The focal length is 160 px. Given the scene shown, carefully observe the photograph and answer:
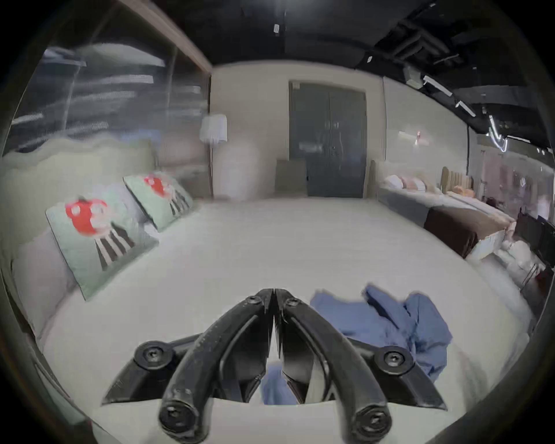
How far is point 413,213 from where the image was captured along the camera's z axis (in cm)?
165.6

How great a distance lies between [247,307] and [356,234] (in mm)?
721

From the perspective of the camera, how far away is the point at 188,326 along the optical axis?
27.4 cm

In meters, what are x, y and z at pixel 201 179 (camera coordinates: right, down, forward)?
(-1.148, -0.626, 2.243)

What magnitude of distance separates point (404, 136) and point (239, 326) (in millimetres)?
3927

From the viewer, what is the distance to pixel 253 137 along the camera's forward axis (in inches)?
97.35

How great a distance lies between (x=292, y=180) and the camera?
6.259 ft

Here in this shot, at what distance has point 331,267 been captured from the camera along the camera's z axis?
481 millimetres

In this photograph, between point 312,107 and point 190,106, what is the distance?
193.0cm

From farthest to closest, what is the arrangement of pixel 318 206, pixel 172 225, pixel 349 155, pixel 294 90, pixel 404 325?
pixel 349 155
pixel 294 90
pixel 318 206
pixel 172 225
pixel 404 325

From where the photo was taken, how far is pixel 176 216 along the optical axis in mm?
830

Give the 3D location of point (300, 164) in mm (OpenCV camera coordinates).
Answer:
(271, -692, 1893)

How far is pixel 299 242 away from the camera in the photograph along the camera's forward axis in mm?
640

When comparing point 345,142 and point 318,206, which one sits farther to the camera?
point 345,142

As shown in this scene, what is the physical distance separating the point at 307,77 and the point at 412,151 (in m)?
2.56

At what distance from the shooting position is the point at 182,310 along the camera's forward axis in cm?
31.2

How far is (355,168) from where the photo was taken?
8.897 ft

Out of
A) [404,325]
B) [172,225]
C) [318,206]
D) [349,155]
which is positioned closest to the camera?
[404,325]

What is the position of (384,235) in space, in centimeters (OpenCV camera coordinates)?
(50.9, 6.4, 67.9)

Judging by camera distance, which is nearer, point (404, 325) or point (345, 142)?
point (404, 325)

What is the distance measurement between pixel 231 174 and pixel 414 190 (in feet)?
10.45

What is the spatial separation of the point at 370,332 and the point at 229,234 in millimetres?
628

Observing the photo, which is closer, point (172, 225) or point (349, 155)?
point (172, 225)
